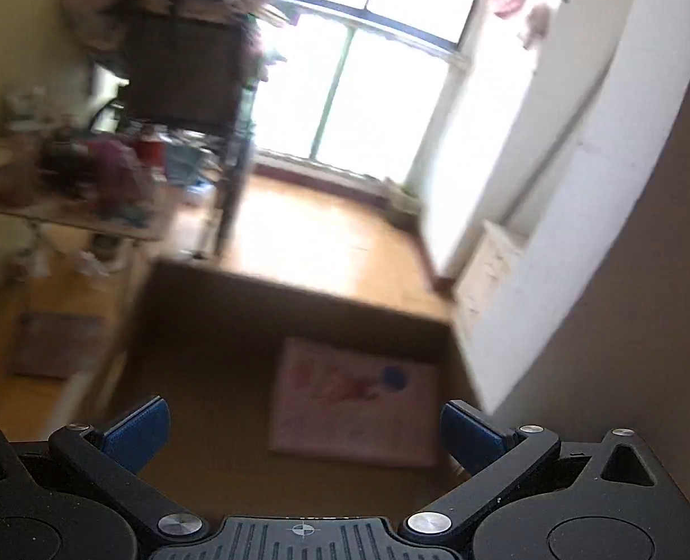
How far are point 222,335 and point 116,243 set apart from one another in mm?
1012

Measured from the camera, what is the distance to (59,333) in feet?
3.113

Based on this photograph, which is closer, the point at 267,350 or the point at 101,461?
the point at 101,461

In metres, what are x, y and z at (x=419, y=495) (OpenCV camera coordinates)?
(0.088, 0.238, 0.431)

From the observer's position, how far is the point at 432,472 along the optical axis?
0.450m

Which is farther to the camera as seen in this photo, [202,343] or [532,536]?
[202,343]

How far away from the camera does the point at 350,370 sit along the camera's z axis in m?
0.469

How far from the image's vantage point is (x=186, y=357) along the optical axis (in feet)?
1.463

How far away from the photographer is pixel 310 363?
464 mm

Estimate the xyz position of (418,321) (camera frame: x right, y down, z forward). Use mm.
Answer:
(80, 45, 462)

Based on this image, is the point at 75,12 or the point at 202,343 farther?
the point at 75,12

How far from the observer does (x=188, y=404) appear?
0.422m

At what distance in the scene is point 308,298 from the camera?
0.441m

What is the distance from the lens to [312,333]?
0.462m

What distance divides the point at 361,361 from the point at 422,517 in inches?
16.32

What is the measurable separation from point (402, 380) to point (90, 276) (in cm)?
108.2

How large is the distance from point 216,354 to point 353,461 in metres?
0.192

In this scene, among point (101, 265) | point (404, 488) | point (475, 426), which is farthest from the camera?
point (101, 265)

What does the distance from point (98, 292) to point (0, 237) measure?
1.146 feet

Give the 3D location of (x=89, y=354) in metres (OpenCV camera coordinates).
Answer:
(-0.651, 0.184, 0.943)

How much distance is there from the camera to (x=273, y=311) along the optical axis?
444 millimetres

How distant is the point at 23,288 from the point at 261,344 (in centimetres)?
102.3

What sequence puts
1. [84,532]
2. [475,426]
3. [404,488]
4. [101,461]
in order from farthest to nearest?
1. [404,488]
2. [475,426]
3. [101,461]
4. [84,532]
